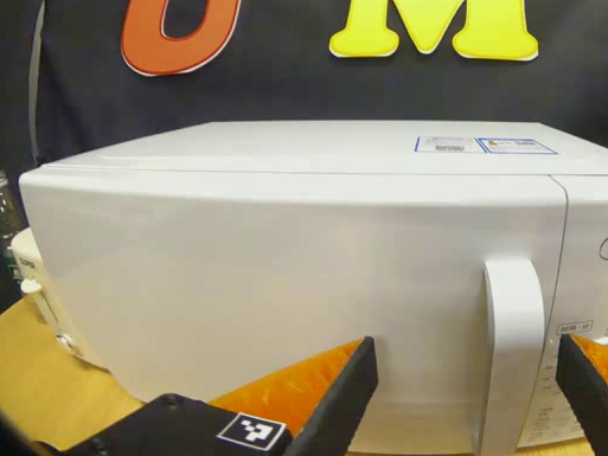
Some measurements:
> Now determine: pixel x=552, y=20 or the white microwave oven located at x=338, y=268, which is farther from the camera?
Pixel x=552, y=20 is the more distant one.
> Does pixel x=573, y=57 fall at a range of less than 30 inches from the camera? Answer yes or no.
Yes.
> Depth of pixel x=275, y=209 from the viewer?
149 millimeters from the camera.
